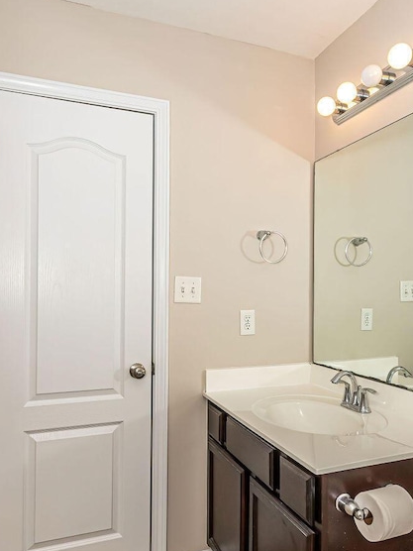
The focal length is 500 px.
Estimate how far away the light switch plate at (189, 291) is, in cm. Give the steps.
Endpoints: (173, 290), (201, 290)
Physical size ≈ 12.2 cm
Size in the image = 201 - 173 = 28 px
Distance from the camera = focal length * physical size / size in the image = 500 * 12.2 / 28 = 217.9 cm
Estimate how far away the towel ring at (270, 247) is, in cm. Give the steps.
Endpoints: (271, 230), (272, 264)
Physical size ≈ 16.1 cm
Size in the image = sqrt((272 - 271)^2 + (264 - 230)^2) = 34 px
Distance from the camera = focal length * physical size / size in the image = 500 * 16.1 / 34 = 236.8 cm
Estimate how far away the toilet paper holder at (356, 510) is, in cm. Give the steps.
Endpoints: (336, 497), (373, 521)
Physical size ≈ 11.4 cm
Size in the image = sqrt((373 - 336)^2 + (521 - 497)^2) = 44 px
Distance from the camera = focal length * physical size / size in the image = 500 * 11.4 / 44 = 129.5 cm
